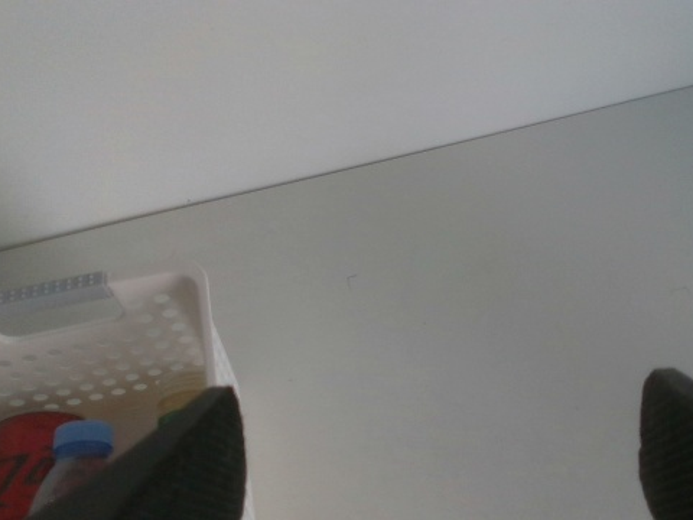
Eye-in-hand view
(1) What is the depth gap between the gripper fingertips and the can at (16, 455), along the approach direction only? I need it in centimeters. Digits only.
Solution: 24.2
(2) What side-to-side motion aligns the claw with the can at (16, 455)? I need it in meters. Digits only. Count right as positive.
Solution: -0.261
